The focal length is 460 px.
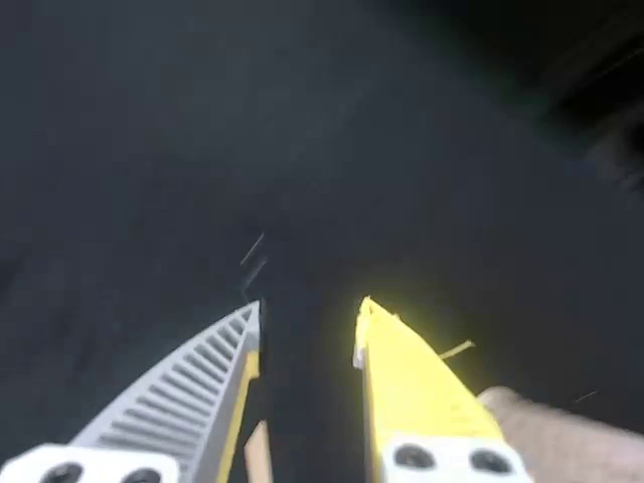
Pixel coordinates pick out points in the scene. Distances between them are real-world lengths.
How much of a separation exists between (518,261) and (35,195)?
0.385 meters

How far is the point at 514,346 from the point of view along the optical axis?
0.367 metres

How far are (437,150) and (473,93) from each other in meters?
0.083

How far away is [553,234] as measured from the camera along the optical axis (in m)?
0.401

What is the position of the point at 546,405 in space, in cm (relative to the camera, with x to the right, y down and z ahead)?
(18.5, 13.3, 36.0)

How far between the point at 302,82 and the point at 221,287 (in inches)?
7.53

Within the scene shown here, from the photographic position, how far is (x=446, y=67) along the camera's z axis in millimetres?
439

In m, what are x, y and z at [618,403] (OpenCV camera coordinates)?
(0.249, 0.136, 0.370)

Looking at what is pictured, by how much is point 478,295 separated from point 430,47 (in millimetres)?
242

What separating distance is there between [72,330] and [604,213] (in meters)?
0.452

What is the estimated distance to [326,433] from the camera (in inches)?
12.25

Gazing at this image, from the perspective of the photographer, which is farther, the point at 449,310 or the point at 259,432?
the point at 449,310

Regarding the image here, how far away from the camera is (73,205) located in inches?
13.42

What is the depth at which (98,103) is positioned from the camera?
360mm

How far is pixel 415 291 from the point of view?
0.362 metres

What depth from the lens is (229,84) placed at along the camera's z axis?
0.384 meters

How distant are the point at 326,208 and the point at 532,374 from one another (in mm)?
210

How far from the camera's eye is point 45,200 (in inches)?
13.40

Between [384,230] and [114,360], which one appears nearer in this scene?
[114,360]

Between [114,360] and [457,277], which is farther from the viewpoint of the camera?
[457,277]

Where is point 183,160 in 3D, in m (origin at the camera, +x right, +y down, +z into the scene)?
(-0.099, -0.058, 0.357)
